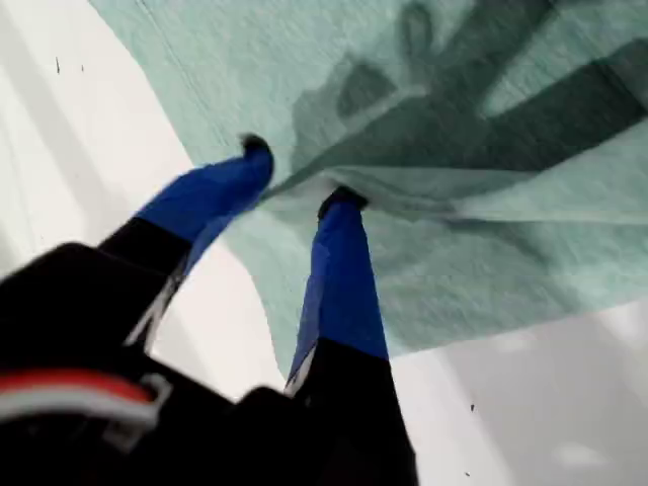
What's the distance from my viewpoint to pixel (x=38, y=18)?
It's about 284 mm away.
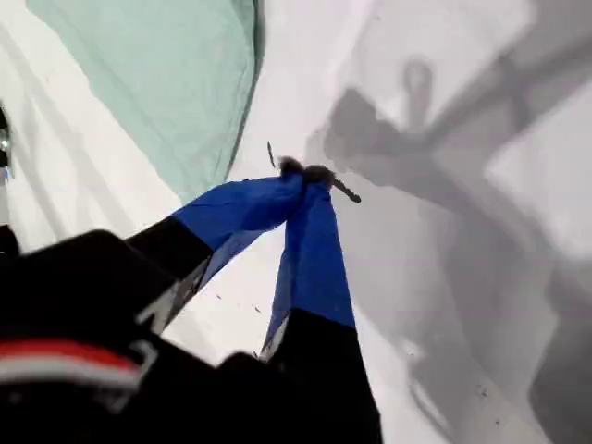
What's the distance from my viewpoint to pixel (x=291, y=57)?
It's about 171 mm away.
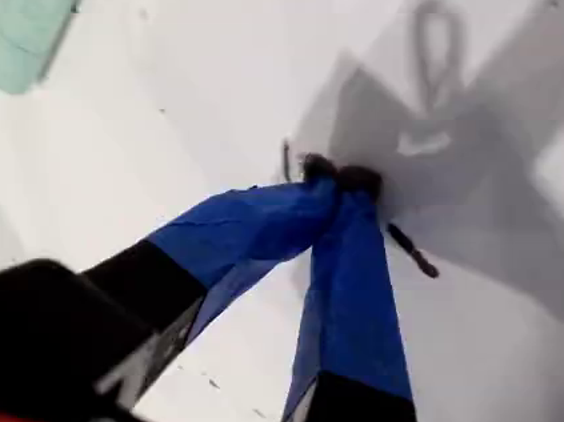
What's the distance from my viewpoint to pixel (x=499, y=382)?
It's about 154 mm away.
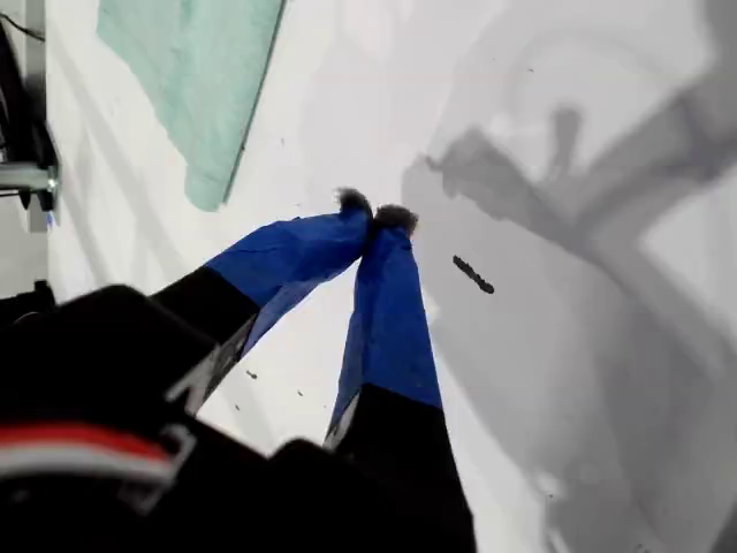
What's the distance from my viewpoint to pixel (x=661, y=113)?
It's about 121 mm away.
